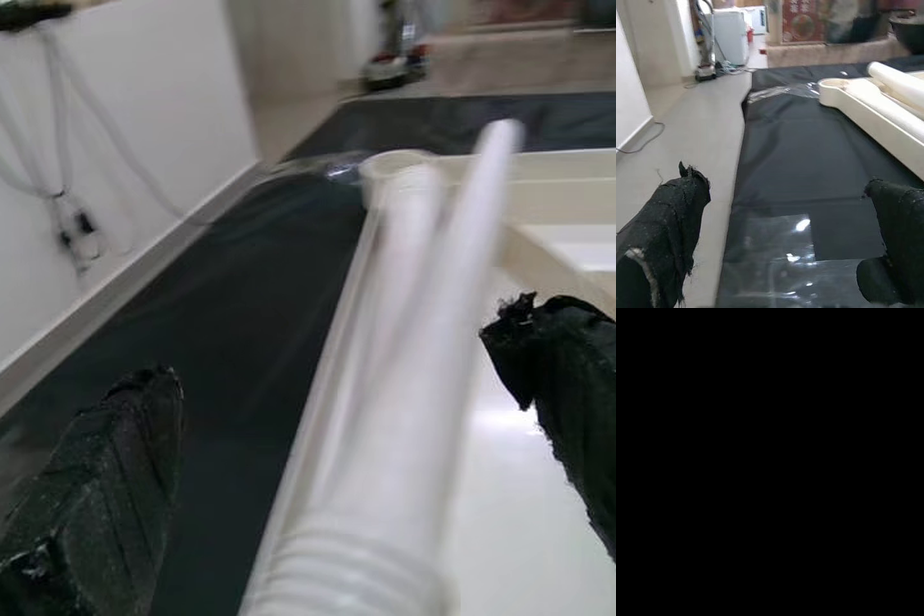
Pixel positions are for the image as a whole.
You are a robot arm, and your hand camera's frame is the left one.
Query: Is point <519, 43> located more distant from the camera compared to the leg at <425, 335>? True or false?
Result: True
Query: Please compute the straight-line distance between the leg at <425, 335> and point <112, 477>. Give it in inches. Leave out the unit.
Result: 7
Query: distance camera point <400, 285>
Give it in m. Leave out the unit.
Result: 0.24
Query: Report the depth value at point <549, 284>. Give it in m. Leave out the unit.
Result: 0.26
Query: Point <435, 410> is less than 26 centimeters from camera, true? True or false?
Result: True
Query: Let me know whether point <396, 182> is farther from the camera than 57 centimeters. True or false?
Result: False
